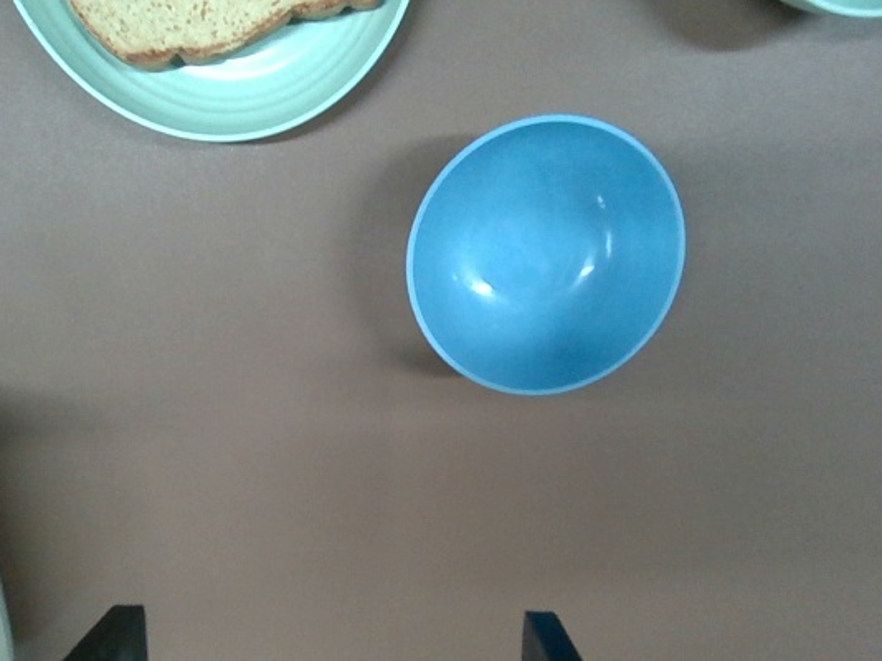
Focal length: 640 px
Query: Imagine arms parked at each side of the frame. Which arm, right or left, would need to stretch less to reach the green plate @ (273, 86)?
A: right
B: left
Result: B
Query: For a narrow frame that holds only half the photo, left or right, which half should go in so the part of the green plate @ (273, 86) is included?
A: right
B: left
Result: B
